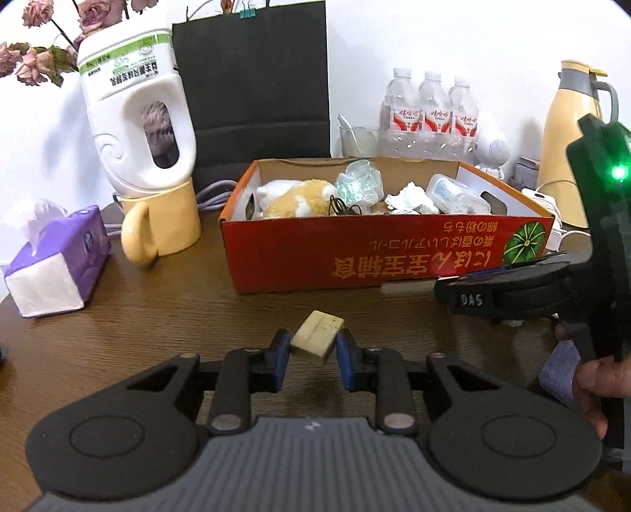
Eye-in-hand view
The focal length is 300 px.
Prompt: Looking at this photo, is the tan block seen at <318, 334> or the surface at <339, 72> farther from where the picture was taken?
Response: The surface at <339, 72>.

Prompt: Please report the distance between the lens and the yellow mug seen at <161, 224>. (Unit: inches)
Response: 11.7 inches.

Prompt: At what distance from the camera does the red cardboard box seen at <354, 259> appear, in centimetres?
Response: 23.8 centimetres.

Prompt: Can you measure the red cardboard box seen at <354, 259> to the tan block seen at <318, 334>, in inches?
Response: 3.8 inches.

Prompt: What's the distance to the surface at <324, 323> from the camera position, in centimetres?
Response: 16.4 centimetres.

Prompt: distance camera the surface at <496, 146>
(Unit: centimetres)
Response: 45.9 centimetres.

